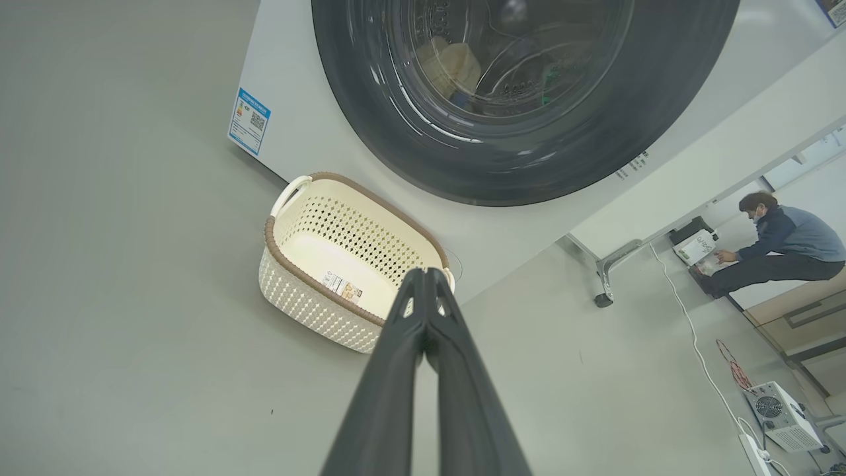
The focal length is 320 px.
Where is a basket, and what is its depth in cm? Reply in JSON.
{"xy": [345, 243], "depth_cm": 60.6}
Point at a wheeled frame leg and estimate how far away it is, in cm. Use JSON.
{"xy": [603, 299], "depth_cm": 115.4}
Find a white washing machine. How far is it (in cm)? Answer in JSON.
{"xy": [489, 106], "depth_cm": 46.4}
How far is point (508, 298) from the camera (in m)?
0.854
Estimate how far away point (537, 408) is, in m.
0.672
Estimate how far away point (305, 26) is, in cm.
43.8
